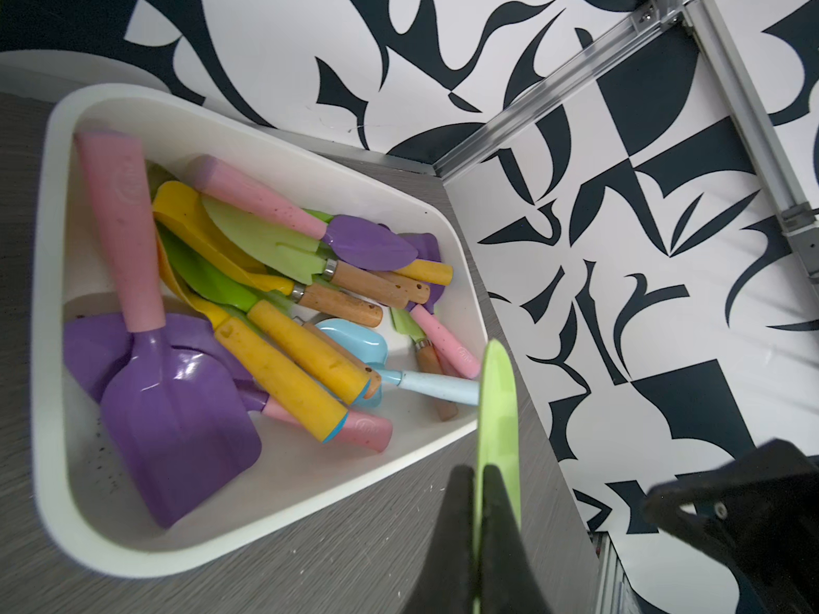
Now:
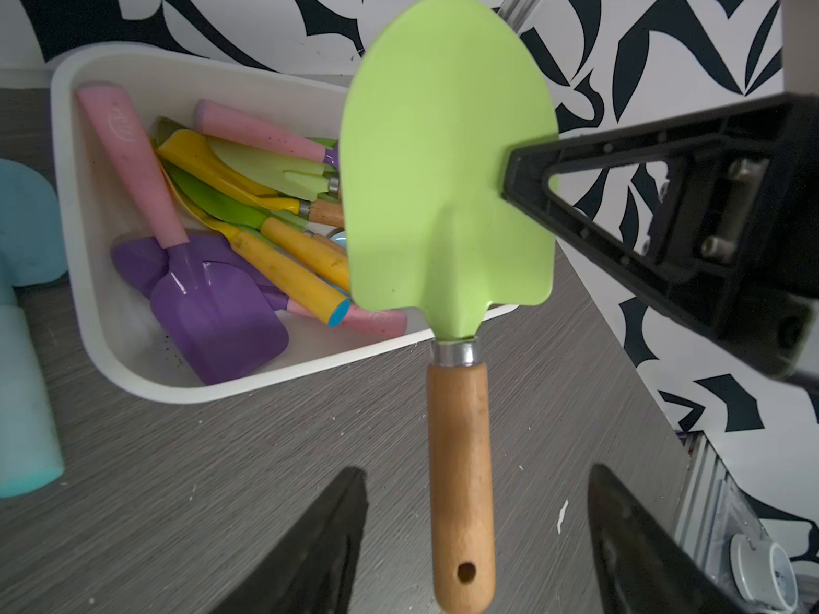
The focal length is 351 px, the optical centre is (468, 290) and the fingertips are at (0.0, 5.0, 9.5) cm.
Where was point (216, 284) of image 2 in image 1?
[185, 379]
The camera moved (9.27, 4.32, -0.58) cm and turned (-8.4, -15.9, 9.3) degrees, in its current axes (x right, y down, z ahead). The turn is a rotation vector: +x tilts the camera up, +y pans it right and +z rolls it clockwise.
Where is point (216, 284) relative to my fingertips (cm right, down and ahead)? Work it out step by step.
Same point in image 1: (185, 379)
Lens distortion: small
Without the rotation = (185, 379) rotated by (8.4, 15.9, -9.3) degrees = (335, 346)
Disparity in x = 335 − 216 = 119 px
Pixels from centre = 335 − 468 = -133 px
Depth = (focal length × move right − pixels from centre × move ahead) / disparity = (351 × 9.27 − (-133) × (-0.58)) / 119 = (3253.77 − 77.14) / 119 = 3176.63 / 119 = 26.7 cm
Right of the camera = (x − centre x) × depth / focal length = (216 − 468) × 26.7 / 351 = -19.2 cm
Down from the camera = (y − centre y) × depth / focal length = (284 − 290) × 26.7 / 351 = -0.5 cm
Offset = (right, down, depth) − fingertips = (-19.2, -0.5, 26.7) − (0.0, 5.0, 9.5) = (-19.2, -5.5, 17.2) cm
Between the fingers? no
